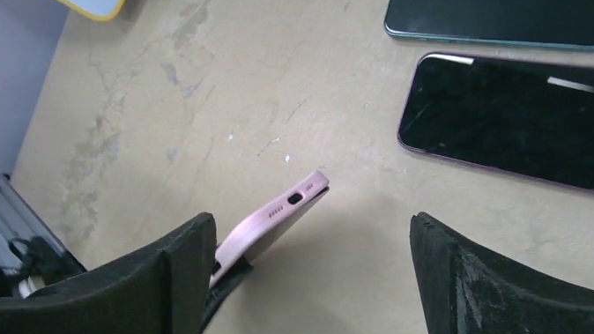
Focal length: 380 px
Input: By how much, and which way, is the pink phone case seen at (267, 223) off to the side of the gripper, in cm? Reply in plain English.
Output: Taken left-right from the claw, the pink phone case is located 2.4 cm to the left.
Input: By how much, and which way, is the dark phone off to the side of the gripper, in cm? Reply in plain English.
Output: Taken left-right from the claw, the dark phone is located 14.7 cm to the right.
